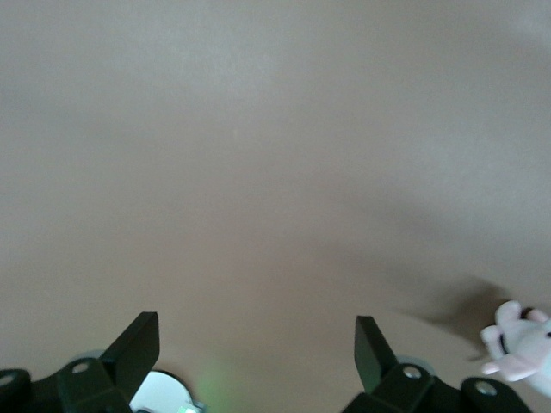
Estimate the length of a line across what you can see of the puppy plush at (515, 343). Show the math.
Real span ≈ 12.9 cm
Edges: (515, 300), (515, 381)
Span in the image = 381 - 300 = 81 px
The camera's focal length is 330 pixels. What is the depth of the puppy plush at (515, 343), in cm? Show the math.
Distance = focal length * real span / span in the image = 330 * 12.9 / 81 = 52.6 cm
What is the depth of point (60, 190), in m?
0.59
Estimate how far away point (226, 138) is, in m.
0.55
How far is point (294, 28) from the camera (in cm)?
49.6
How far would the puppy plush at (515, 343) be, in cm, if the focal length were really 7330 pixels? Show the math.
Distance = focal length * real span / span in the image = 7330 * 12.9 / 81 = 1167.4 cm
